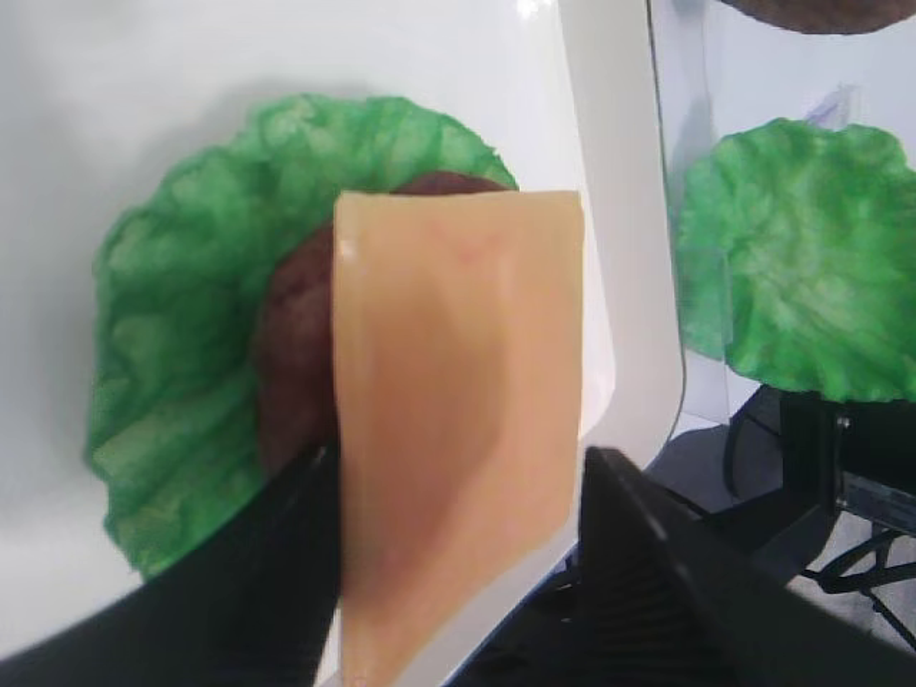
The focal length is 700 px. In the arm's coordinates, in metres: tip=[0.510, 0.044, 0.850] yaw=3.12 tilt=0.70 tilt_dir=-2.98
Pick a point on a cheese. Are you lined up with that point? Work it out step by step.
Cheese: pixel (458, 358)
Where the gripper would land if lowered vertically: (431, 454)
Gap right in the picture ≈ 0.009 m
Gap up in the picture ≈ 0.016 m
Picture right, in the arm's axes = (cos(yaw), sin(yaw)) = (cos(3.12), sin(3.12)) = (-1.000, 0.022)
Picture up, in the arm's axes = (-sin(yaw), cos(yaw)) = (-0.022, -1.000)
Move = gap right × picture right + gap up × picture up = 0.009 × (-1.000, 0.022) + 0.016 × (-0.022, -1.000) = (-0.009, -0.016) m
New position = tip + move = (0.510, 0.044) + (-0.009, -0.016) = (0.501, 0.028) m
Distance to move = √((-0.009)² + (-0.016)²) = 0.018 m
Lined up (within 0.02 m)? 0.018 < 0.02, so yes
